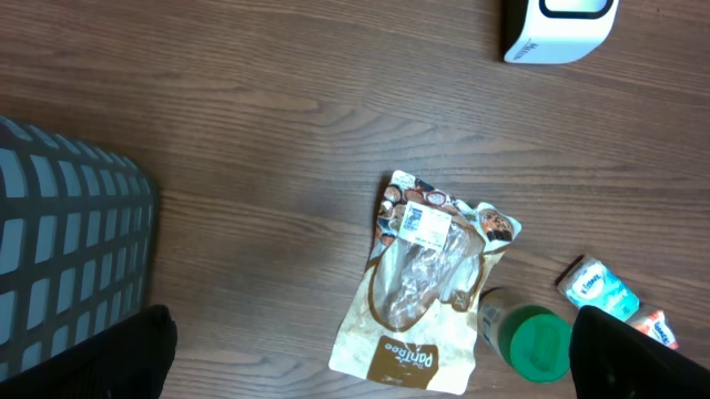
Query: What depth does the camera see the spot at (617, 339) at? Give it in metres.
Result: 0.076 metres.
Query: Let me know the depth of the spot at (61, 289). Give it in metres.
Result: 0.215 metres.
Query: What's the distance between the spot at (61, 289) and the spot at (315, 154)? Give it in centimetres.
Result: 24.3 centimetres.
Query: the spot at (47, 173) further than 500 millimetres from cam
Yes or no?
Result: No.
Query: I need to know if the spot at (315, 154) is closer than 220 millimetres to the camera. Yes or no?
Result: No.
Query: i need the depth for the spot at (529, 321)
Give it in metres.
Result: 0.328 metres.
